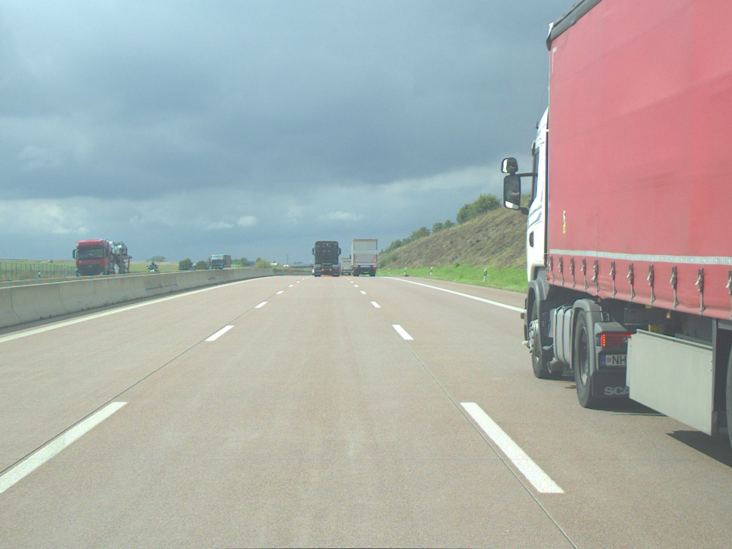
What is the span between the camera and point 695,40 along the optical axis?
11.4 meters

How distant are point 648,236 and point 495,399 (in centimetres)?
407

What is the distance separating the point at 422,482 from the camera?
10.5m

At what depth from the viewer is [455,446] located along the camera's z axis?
40.8 feet

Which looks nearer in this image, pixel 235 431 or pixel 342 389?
pixel 235 431

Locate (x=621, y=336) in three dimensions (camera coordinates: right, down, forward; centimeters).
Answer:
(224, 53, 1378)

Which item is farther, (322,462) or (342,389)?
(342,389)

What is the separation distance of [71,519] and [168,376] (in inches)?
401

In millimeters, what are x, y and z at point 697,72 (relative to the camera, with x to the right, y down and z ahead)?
(2351, -1421, 11167)

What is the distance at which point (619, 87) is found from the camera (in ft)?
46.3

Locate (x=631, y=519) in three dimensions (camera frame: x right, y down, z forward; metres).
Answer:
(1.53, 1.40, 9.05)

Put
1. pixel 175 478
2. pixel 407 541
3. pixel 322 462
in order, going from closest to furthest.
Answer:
pixel 407 541
pixel 175 478
pixel 322 462

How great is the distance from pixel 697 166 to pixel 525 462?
2467 mm

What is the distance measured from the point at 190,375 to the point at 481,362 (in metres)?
4.57

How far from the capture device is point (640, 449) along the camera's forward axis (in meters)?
12.3

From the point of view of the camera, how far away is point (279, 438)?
12.8 metres

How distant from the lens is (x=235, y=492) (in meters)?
9.94

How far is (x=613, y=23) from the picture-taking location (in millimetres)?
14688

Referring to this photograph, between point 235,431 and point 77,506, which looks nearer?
point 77,506

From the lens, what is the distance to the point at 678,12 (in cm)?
1193

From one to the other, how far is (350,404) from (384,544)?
292 inches

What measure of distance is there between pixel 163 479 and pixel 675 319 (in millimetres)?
4402

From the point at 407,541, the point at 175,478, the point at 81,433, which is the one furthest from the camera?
the point at 81,433
